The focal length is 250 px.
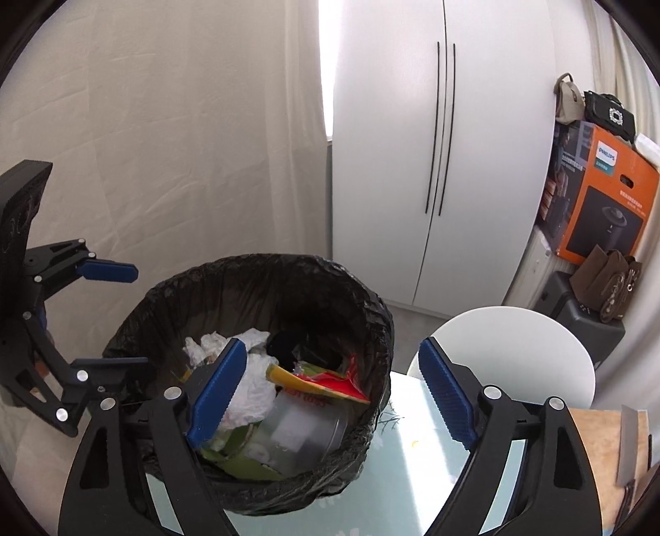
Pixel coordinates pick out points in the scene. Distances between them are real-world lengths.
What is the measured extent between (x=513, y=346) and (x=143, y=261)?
2.377 ft

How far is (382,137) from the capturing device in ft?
3.182

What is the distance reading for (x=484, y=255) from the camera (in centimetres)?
105.3

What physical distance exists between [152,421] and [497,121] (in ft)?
3.862

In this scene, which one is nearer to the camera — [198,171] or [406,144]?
[198,171]

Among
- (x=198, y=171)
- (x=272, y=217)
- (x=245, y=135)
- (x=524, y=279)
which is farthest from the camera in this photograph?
(x=524, y=279)

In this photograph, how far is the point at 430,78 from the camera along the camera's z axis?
0.726 meters

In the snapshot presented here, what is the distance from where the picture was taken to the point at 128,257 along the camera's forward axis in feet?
1.286

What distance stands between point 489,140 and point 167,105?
108.5 centimetres

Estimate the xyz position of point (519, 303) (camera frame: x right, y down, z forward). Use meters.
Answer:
(0.911, 0.141, 0.956)

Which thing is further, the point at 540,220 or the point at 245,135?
the point at 540,220

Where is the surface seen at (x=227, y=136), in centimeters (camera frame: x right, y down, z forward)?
(-26.2, -35.4, 54.9)

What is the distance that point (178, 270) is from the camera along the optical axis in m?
0.530

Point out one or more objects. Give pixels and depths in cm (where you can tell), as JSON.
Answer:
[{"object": "white plate", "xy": [516, 347], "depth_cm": 32.9}, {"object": "wooden cutting board", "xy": [597, 436]}]

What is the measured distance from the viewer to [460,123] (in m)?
0.789

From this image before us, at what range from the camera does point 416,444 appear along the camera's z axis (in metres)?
0.256

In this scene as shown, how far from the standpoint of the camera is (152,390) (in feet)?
0.612

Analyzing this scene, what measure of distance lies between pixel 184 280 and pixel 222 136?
474mm
